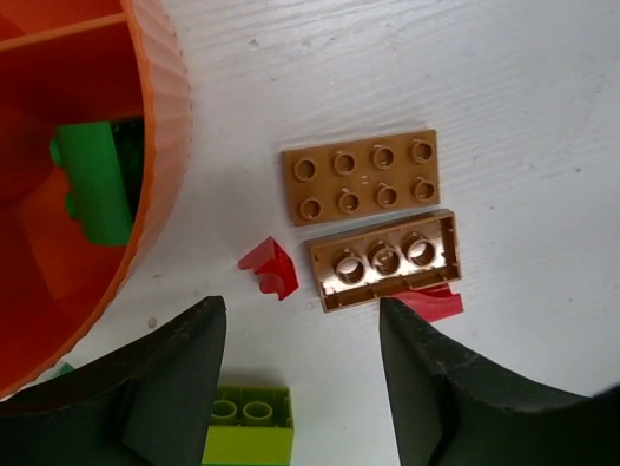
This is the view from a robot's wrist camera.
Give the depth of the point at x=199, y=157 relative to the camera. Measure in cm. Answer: Roughly 19.1 centimeters.
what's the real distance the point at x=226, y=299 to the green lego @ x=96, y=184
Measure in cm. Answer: That's roughly 10.0 centimeters.
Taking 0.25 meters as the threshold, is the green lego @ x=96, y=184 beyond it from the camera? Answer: No
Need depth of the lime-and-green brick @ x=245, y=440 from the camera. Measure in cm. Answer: It's about 19.3 centimeters away.
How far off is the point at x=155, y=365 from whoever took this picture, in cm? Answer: The depth is 8.8 centimeters.
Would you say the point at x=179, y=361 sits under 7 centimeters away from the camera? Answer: No
